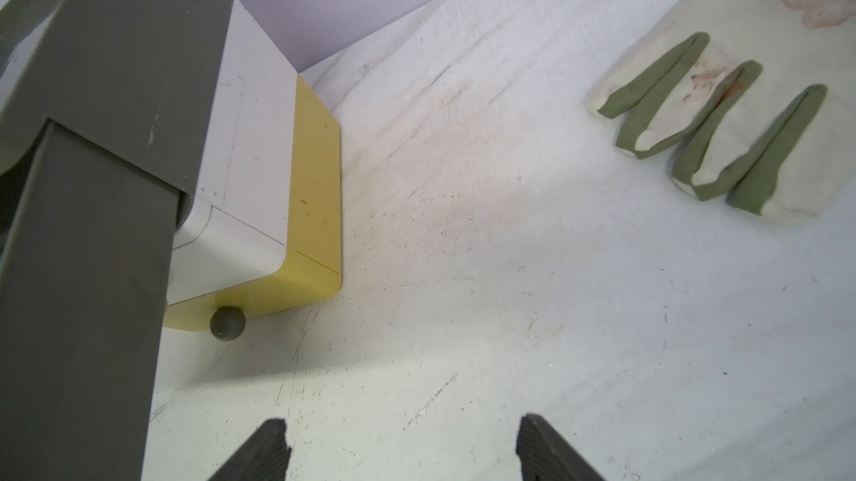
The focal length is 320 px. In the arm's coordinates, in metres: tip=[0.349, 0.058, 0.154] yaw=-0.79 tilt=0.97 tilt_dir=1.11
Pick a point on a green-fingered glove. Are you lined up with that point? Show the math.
Green-fingered glove: at (743, 74)
Where the gripper would land if lowered vertically: (491, 422)
Gap right in the image ≈ 0.184 m
Gap up in the image ≈ 0.192 m
Image right, in the arm's axes = (cos(yaw), sin(yaw)) = (cos(-0.79), sin(-0.79)) = (0.704, -0.710)
Image up, in the arm's axes = (-sin(yaw), cos(yaw)) = (0.710, 0.704)
Move = gap right * image right + gap up * image up = 0.184 * (0.704, -0.710) + 0.192 * (0.710, 0.704) = (0.266, 0.005) m
Goal = tip + move = (0.349, 0.058) + (0.266, 0.005) = (0.615, 0.063) m
Length of the move = sqrt(0.266^2 + 0.005^2) = 0.266 m
Lined up (within 0.02 m)? 0.266 >= 0.02, so no
